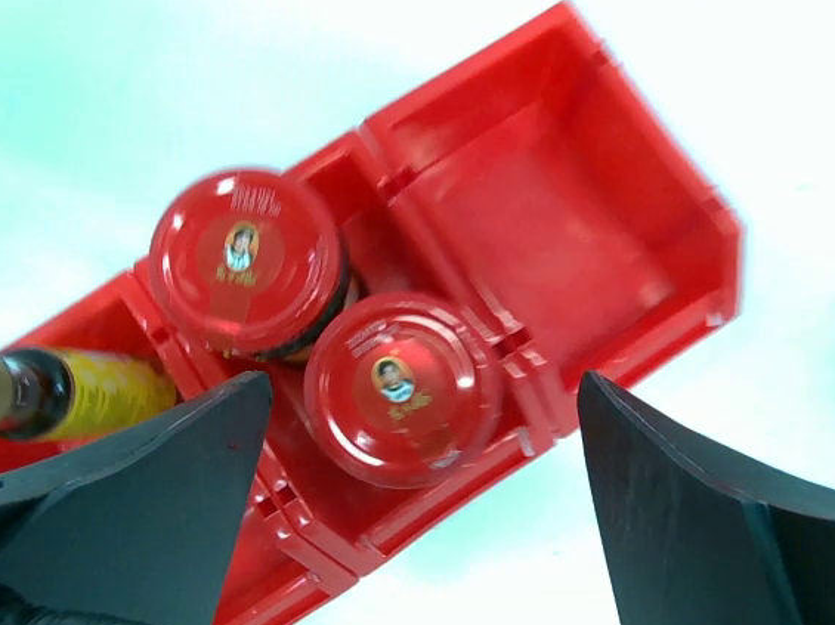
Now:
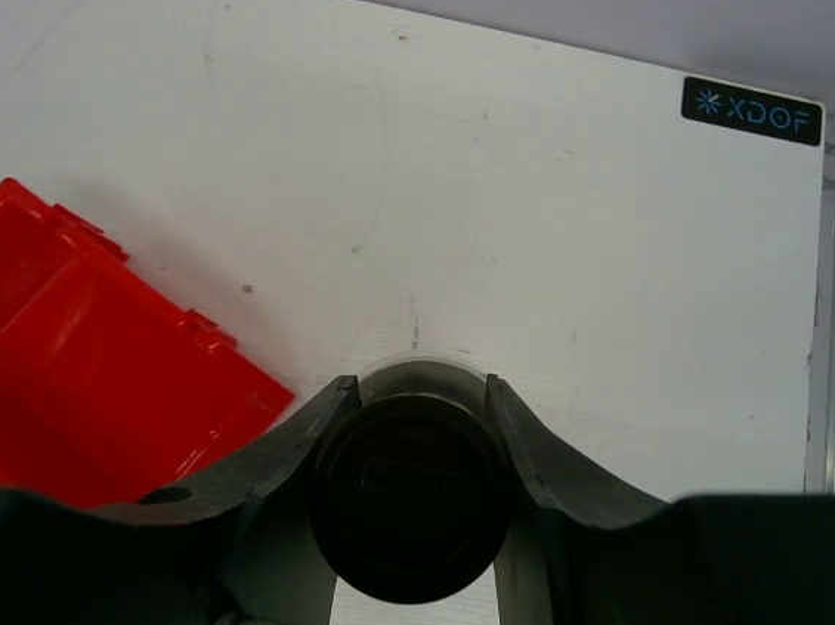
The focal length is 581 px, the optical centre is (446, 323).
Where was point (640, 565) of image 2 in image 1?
on the gripper
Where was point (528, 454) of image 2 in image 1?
on the gripper
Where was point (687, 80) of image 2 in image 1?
out of view
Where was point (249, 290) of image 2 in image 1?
hidden
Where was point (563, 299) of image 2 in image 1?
out of view
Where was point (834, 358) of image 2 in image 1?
out of view
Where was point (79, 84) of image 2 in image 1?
out of view
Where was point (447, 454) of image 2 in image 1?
moved
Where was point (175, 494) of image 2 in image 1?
on the gripper
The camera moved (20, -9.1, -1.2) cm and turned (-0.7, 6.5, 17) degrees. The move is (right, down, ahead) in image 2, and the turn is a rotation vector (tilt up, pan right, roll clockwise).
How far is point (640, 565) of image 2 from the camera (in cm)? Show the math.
In image 1: it moves with the camera, so can't triangulate
Estimated depth ~ 4.2 cm
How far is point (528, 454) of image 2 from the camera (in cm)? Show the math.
In image 1: it moves with the camera, so can't triangulate
Estimated depth ~ 9.2 cm
